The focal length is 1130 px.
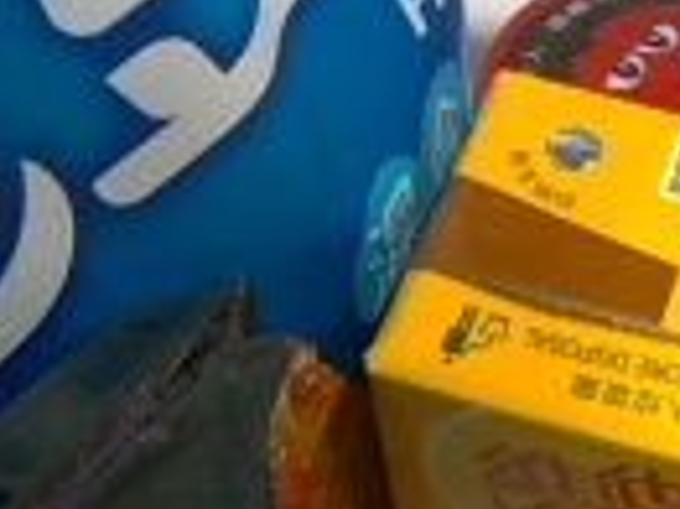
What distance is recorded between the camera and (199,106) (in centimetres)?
8.9

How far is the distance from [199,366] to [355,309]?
0.036 m

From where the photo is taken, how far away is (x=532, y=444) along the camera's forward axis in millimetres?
100

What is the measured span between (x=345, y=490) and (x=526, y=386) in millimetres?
32

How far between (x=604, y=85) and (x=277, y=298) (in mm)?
78

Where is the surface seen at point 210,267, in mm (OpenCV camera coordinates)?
(-9, 1, 87)

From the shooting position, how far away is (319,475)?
115 millimetres

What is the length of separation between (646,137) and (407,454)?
40 mm

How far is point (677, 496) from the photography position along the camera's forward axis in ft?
0.319

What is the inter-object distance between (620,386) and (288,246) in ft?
0.102

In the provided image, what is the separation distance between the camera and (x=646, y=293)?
10.1 centimetres

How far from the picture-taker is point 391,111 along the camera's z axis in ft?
0.369

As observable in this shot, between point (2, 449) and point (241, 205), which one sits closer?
point (2, 449)

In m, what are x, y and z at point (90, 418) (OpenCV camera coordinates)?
(-0.014, 0.009, 0.069)

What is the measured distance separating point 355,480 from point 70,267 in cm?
5.5

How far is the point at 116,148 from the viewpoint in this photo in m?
0.083

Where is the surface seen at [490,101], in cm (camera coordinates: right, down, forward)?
(1.6, -1.6, 11.9)

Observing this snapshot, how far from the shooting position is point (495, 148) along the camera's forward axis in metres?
0.114

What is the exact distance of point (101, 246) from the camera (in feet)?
0.252
